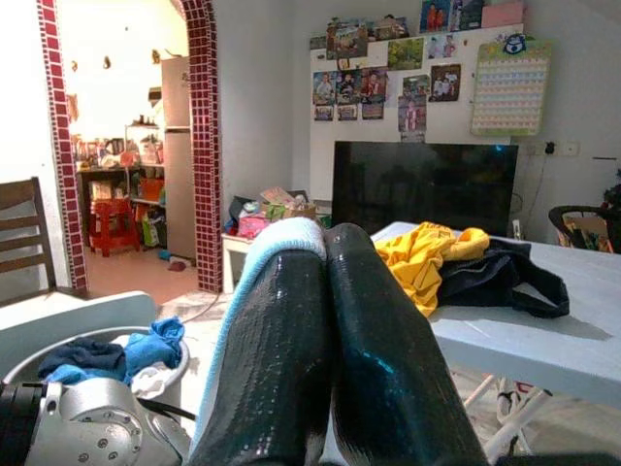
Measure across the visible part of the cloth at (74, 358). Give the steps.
Real size: about 16.2 cm
Edge pixels: (45, 358), (124, 358)
Apparent size = 124 - 45 = 79 px
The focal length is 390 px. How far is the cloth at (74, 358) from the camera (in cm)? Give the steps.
Depth = focal length * real size / apparent size = 390 * 16.2 / 79 = 80.0 cm
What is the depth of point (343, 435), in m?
0.068
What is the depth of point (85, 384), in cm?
29.4
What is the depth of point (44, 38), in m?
1.654
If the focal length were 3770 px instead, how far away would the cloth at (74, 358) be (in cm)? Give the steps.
Depth = focal length * real size / apparent size = 3770 * 16.2 / 79 = 773.1 cm
